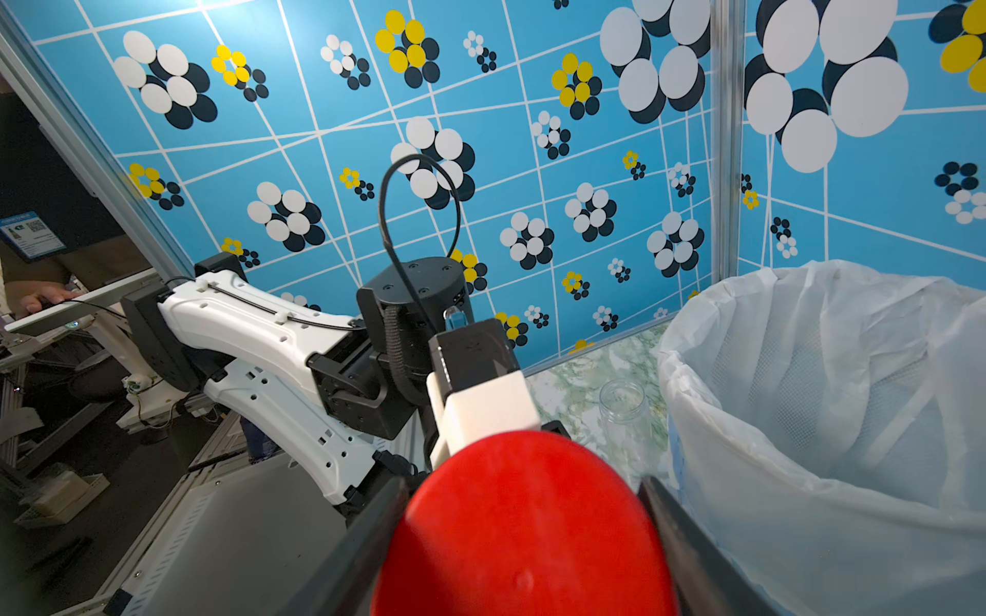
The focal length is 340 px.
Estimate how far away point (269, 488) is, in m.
0.643
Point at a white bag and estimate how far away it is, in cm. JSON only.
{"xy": [823, 364], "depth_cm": 34.2}
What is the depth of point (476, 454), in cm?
8.5
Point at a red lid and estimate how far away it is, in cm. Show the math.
Pixel: (525, 533)
Edge pixels: (399, 523), (651, 523)
Apparent size = 651 − 399 = 252 px
True size ≈ 5.6 cm
Depth = focal length × true size ÷ apparent size = 340 × 5.6 ÷ 252 = 7.6 cm
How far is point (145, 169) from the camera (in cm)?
51.2
